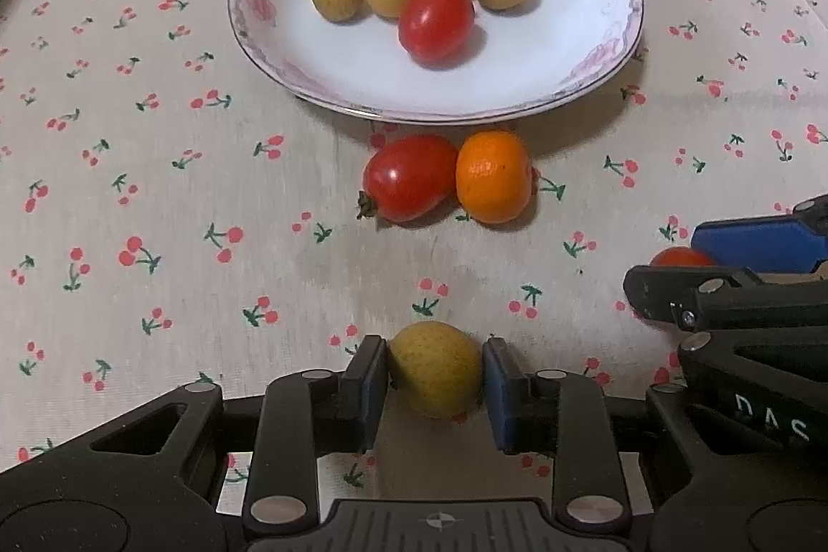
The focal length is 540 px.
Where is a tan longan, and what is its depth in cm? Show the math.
Position in the image: (435, 369)
Edge pixels: (432, 320), (441, 418)
Size in pixels = √((441 - 432)² + (418 - 320)²) = 98 px
Actual size ≈ 2.8 cm
Distance = focal length · actual size / size in pixels = 540 · 2.8 / 98 = 15.4 cm
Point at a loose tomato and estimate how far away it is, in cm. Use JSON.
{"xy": [410, 177], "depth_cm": 18.0}
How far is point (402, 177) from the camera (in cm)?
18.0
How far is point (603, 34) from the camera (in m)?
0.217
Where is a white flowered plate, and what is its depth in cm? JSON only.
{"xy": [557, 59], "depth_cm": 22.6}
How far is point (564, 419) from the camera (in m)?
0.089
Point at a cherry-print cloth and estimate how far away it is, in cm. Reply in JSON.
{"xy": [83, 188], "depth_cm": 19.5}
